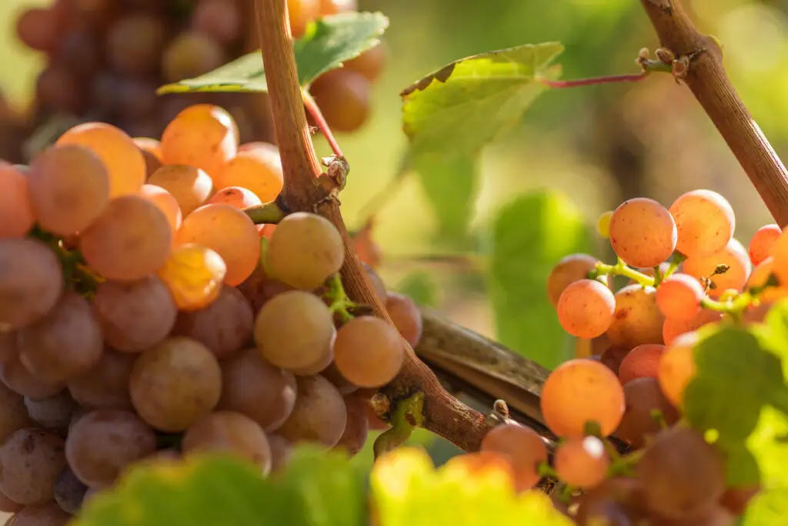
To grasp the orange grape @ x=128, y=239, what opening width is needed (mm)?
I'd say 14 millimetres.
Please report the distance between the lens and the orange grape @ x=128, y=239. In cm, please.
18.4 centimetres, roughly.
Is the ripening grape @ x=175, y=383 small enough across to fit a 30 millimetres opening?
Yep
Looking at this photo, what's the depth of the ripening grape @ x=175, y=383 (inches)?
It's about 7.4 inches away.
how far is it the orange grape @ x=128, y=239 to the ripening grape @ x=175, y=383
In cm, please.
Just about 2.3 centimetres.
